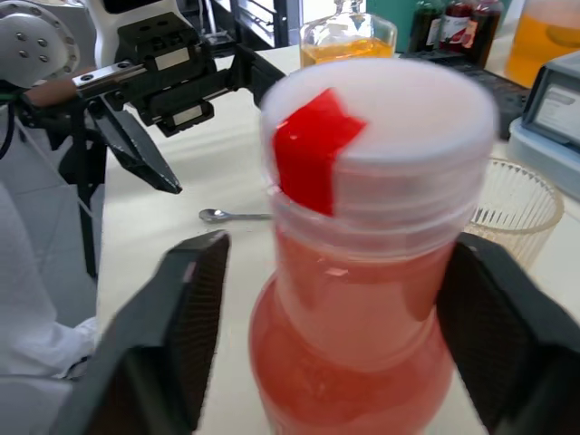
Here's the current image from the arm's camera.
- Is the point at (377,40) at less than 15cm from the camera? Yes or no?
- No.
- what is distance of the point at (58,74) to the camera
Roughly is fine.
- 25cm.
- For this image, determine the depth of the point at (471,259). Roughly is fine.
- 7cm.
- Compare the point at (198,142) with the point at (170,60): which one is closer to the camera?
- The point at (170,60).
